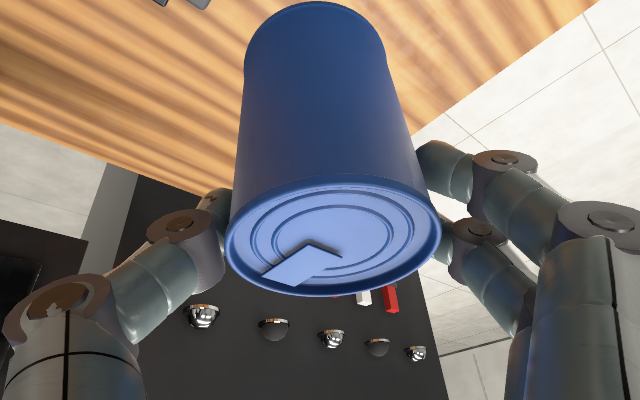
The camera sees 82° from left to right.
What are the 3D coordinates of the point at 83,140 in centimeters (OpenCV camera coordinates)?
(-45.2, -11.4, 70.4)

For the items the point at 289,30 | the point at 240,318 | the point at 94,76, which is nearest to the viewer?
the point at 289,30

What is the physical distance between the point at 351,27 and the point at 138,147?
0.704m

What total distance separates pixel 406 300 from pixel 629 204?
200.2 centimetres

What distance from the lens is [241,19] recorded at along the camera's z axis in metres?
0.535

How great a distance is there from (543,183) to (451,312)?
14.847 ft

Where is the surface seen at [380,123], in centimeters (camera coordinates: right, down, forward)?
(1.7, -2.1, 10.1)

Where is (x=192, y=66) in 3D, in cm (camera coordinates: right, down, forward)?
(-20.5, -21.4, 59.2)

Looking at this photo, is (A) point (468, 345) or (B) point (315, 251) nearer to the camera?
(B) point (315, 251)

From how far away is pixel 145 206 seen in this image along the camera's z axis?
987 millimetres

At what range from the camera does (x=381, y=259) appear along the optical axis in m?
0.119

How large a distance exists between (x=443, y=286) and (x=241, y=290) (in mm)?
2878

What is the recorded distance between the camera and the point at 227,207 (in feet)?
0.380

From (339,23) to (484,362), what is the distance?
6233mm

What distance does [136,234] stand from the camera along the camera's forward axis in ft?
3.063

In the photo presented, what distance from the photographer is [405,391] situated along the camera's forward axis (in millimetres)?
1312

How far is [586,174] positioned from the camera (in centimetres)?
218.8

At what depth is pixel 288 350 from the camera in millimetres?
1069

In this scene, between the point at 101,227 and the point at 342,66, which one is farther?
the point at 101,227

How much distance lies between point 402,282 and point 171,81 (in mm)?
1319

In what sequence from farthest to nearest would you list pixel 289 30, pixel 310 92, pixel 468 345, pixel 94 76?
1. pixel 468 345
2. pixel 94 76
3. pixel 289 30
4. pixel 310 92

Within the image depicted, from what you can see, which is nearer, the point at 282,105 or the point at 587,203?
the point at 587,203

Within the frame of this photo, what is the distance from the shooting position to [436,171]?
0.110 meters
